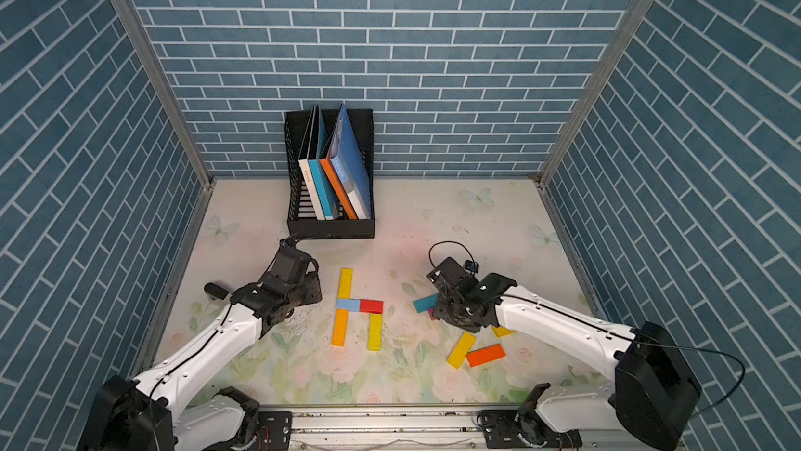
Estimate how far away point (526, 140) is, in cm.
115.6
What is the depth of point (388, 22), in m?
0.872
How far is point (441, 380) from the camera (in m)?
0.826
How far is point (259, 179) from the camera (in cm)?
125.8
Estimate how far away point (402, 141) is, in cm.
115.2
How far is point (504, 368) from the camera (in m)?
0.840
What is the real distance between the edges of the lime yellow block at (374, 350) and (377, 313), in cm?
9.0
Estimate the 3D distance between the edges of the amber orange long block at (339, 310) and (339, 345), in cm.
8.6
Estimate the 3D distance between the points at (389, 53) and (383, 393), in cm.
83.7
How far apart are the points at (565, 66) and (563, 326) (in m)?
0.768
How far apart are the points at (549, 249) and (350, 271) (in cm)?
60.2
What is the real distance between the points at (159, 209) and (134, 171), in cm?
14.0
